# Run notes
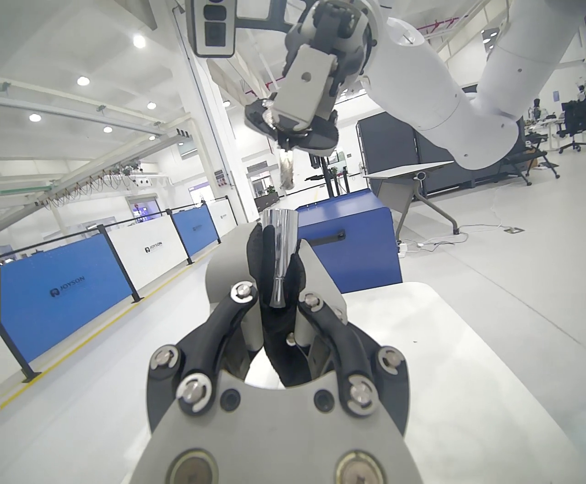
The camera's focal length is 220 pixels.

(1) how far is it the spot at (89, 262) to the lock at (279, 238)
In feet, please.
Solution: 11.7
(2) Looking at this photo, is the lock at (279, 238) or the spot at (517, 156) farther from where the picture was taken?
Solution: spot at (517, 156)
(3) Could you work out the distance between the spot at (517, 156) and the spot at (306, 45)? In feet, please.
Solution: 17.0
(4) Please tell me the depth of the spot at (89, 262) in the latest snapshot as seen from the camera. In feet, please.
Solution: 8.8
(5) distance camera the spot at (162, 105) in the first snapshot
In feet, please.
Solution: 15.8
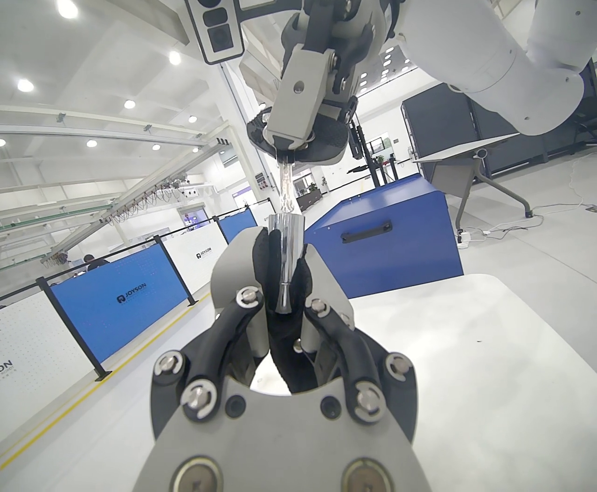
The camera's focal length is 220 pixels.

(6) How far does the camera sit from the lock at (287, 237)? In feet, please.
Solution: 0.4
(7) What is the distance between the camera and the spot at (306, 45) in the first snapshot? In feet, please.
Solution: 0.4
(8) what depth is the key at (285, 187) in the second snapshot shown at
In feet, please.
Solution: 0.4
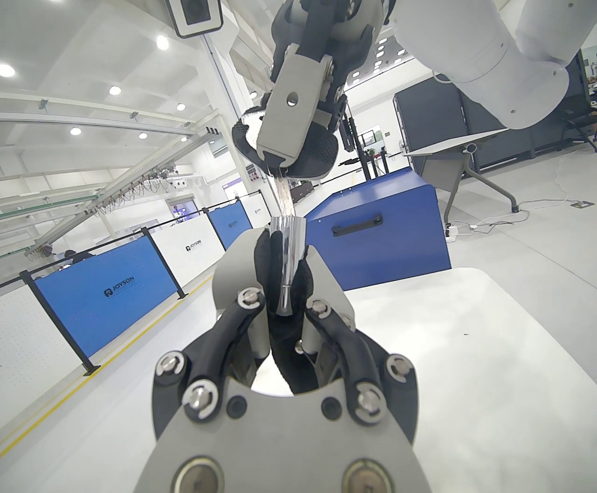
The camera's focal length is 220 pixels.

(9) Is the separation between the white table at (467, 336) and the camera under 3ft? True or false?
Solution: True
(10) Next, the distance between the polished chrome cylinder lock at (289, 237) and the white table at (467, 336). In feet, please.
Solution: 1.4
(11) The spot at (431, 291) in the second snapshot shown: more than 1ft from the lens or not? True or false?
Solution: True
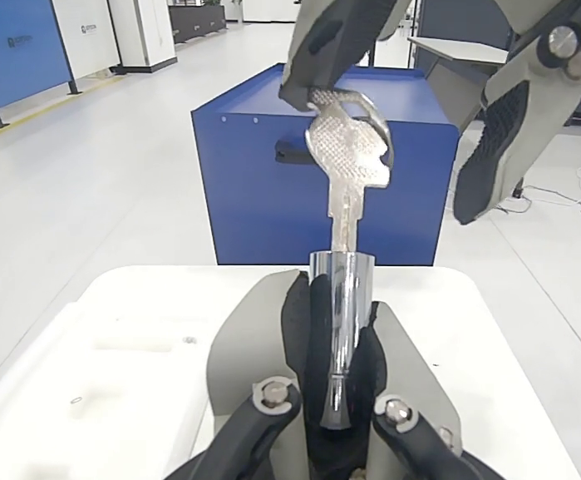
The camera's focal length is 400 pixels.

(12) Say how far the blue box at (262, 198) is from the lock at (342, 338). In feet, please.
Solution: 2.0
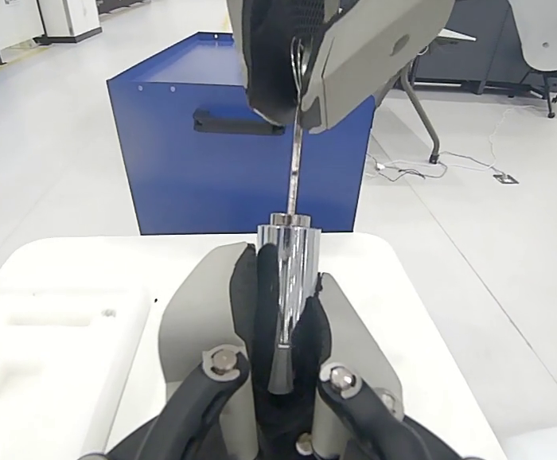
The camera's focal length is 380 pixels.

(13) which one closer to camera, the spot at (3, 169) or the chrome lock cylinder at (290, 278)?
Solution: chrome lock cylinder at (290, 278)
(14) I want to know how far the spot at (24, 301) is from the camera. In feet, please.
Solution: 1.5
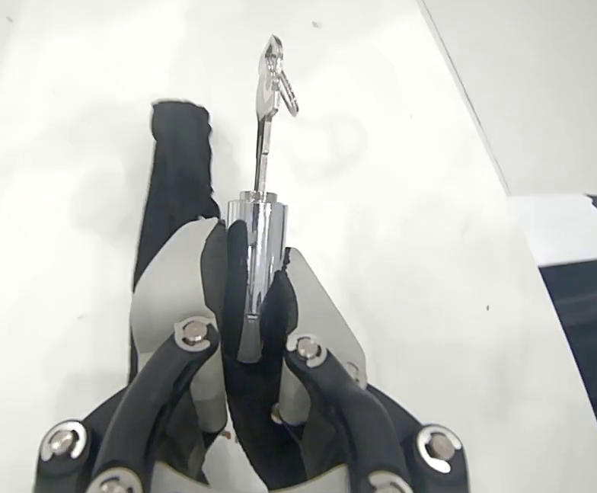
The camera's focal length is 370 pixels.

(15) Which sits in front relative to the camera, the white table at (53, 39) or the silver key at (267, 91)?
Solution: silver key
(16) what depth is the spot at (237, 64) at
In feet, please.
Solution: 0.9
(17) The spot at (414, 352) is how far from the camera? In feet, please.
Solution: 0.7
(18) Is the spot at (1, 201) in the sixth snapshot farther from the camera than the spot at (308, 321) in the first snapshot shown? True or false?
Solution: True
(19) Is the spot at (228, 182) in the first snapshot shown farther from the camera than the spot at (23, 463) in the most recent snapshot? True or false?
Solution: True
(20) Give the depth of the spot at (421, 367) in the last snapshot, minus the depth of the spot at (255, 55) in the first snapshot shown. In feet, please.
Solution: -15.0
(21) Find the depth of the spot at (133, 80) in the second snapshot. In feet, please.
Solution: 11.7
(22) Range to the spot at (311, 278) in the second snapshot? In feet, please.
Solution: 0.3
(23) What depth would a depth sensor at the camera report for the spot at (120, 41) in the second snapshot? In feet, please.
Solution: 9.4
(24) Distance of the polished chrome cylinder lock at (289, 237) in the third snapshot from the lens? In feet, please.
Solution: 0.4
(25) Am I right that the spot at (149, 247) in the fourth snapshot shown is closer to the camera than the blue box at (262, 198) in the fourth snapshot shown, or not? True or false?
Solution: False
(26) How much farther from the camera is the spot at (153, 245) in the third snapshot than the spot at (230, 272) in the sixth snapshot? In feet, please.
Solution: 10.4
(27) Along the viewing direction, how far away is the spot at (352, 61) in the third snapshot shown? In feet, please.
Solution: 0.3
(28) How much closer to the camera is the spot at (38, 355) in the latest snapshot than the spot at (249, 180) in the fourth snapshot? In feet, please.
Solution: 1.7
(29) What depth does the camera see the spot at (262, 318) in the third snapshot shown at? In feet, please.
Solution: 0.3
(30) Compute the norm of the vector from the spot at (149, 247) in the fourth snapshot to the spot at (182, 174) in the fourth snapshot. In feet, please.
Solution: 3.1
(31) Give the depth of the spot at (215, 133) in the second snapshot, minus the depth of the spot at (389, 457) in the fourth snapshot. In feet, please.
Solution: 16.6
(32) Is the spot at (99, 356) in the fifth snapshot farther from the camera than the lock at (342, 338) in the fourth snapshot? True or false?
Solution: True
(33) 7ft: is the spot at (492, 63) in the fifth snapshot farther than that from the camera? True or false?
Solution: True
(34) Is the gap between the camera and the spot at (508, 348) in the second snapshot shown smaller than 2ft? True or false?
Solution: True
